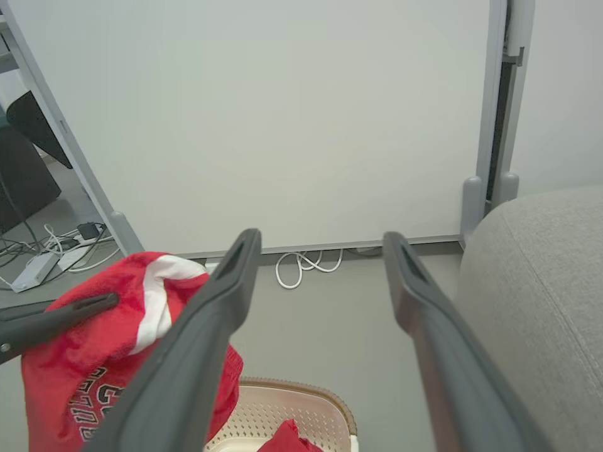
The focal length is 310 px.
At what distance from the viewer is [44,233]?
1550 millimetres

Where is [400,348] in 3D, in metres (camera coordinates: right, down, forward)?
(0.205, 0.256, 0.624)

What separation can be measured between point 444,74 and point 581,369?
1.816 ft

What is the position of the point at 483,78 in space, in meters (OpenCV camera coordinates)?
(0.357, -0.292, 0.569)

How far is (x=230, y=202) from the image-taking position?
828mm

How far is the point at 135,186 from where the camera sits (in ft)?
2.791

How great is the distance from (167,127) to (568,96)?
2.841 feet

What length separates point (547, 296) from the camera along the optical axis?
270mm

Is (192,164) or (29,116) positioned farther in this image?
(29,116)

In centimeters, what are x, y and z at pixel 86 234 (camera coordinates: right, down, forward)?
(-88.7, 3.5, 131.7)

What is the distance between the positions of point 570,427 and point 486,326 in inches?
6.18

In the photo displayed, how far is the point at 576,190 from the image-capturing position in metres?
0.384

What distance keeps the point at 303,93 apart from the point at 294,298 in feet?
1.633

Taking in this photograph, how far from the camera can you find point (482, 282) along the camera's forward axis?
1.245ft

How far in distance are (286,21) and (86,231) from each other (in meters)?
1.207

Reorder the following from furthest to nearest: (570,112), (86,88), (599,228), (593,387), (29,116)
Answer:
(29,116) → (86,88) → (570,112) → (599,228) → (593,387)

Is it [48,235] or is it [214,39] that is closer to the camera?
[214,39]

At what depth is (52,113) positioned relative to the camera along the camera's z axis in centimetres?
75.8

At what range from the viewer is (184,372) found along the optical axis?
0.204 ft

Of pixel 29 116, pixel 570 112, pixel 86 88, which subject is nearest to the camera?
pixel 570 112

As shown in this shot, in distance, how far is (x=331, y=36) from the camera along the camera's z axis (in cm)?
57.8

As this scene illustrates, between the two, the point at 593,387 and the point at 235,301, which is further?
the point at 593,387

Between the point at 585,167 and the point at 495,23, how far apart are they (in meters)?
0.384
